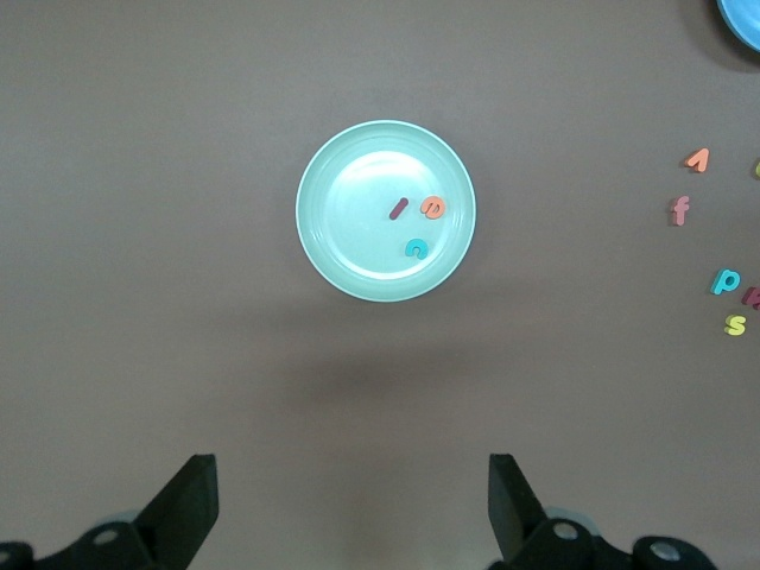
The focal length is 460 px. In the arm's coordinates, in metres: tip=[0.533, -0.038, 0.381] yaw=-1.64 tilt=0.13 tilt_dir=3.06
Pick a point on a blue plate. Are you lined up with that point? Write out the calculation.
Blue plate: at (386, 244)
Going straight down, the gripper lands at: (375, 271)
Offset right in the image ≈ 0.014 m
Offset up in the image ≈ 0.031 m
Image right, in the arm's axes = (cos(yaw), sin(yaw)) = (cos(-1.64), sin(-1.64)) = (-0.069, -0.998)
Image up, in the arm's axes = (-sin(yaw), cos(yaw)) = (0.998, -0.069)
Move = offset right · image right + offset up · image up = 0.014 · (-0.069, -0.998) + 0.031 · (0.998, -0.069) = (0.030, -0.016) m
New position = tip + move = (0.533, -0.038) + (0.030, -0.016) = (0.563, -0.054) m
Distance to move = √(0.030² + (-0.016)²) = 0.034 m
Lined up (within 0.02 m)? 0.034 ≥ 0.02, so no
